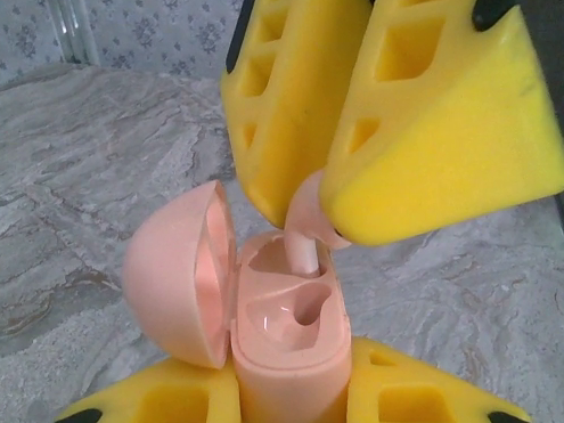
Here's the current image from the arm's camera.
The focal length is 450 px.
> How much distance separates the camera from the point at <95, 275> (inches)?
13.3
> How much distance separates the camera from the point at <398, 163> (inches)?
2.6
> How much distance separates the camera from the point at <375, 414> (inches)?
2.5
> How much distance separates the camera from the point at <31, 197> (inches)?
16.4
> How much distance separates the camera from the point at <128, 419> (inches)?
2.4
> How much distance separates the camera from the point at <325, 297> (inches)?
3.3
